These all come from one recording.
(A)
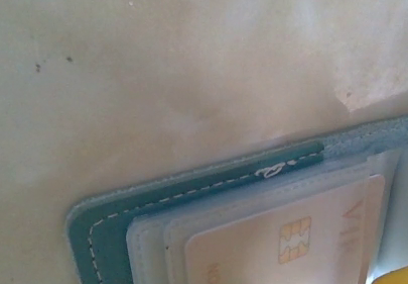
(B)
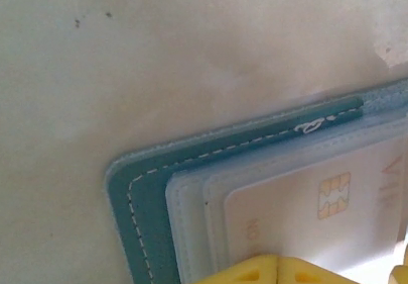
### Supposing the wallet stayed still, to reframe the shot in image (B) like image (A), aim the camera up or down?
Up.

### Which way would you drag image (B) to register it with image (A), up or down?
Down.

